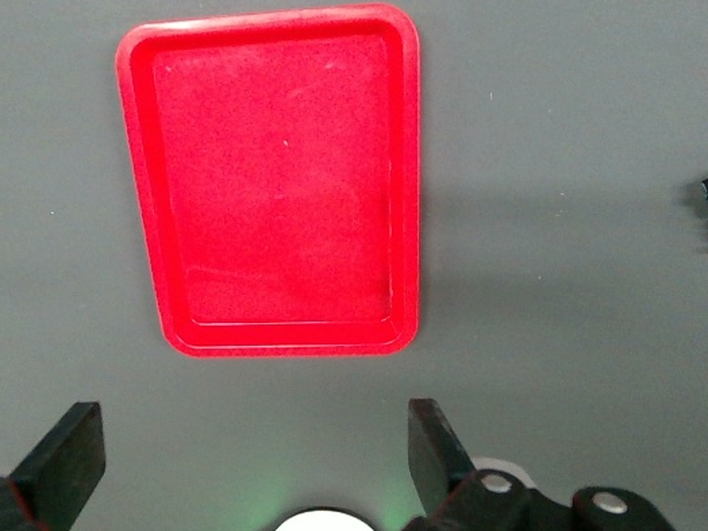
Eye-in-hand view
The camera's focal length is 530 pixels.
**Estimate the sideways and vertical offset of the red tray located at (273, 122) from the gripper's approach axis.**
Move 0.6cm to the left and 14.1cm up.

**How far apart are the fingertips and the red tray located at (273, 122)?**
37.4cm from the fingertips.

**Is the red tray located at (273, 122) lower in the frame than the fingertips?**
No.

